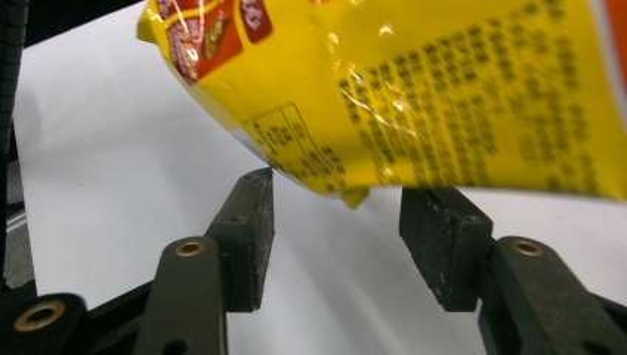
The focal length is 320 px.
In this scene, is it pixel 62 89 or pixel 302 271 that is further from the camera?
pixel 62 89

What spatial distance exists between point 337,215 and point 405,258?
0.128 feet

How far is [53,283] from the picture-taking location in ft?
0.55

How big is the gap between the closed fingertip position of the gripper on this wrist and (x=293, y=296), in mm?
57

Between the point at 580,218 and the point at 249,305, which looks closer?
the point at 249,305

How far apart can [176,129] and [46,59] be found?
204mm

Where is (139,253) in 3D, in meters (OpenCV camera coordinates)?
(-0.092, 0.040, 0.169)

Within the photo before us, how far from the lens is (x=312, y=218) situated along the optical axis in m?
0.17

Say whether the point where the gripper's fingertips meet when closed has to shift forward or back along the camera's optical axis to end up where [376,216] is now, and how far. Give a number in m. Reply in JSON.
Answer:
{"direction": "forward", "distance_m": 0.049}

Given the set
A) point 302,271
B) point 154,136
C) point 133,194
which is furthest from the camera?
point 154,136

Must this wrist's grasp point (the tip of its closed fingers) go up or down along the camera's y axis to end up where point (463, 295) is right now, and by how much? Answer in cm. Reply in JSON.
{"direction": "down", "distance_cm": 2.0}

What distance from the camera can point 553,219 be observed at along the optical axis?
0.15m

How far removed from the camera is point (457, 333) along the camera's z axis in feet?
0.41

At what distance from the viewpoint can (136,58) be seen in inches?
11.36

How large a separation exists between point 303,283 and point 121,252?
4.03 inches

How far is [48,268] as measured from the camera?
174 mm

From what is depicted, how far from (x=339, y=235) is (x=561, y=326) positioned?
4.36 inches

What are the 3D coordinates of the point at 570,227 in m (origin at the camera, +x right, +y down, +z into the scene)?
(0.116, 0.022, 0.143)

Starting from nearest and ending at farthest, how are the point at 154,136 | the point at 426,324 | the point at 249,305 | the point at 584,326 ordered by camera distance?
the point at 584,326 → the point at 249,305 → the point at 426,324 → the point at 154,136

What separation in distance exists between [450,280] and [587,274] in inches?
3.85

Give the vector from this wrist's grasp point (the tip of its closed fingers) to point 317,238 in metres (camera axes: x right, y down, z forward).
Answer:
(-0.007, 0.022, 0.046)

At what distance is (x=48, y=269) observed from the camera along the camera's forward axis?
173mm

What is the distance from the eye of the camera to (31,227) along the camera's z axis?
0.633 ft

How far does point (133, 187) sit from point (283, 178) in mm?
95

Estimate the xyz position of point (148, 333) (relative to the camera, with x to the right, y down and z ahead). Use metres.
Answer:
(-0.025, 0.024, 0.049)

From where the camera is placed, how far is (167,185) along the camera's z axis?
0.639ft

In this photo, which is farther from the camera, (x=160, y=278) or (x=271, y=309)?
(x=271, y=309)
